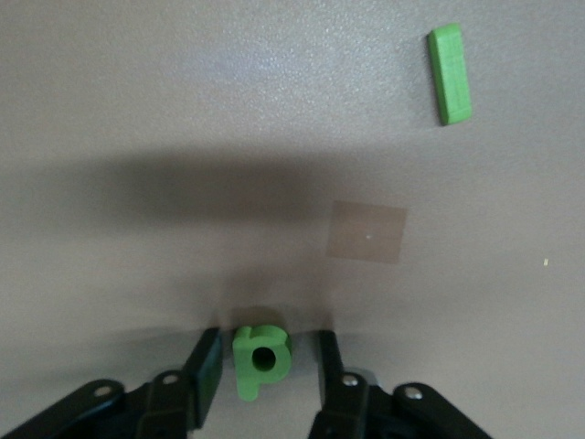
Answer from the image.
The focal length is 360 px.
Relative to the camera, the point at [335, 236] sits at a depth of 14.4 cm.
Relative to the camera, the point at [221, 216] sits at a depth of 14.2 cm.
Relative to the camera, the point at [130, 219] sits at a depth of 14.3 cm.
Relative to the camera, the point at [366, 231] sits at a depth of 14.3 cm.
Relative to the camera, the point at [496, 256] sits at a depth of 14.6 cm.
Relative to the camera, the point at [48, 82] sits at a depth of 12.9 cm.
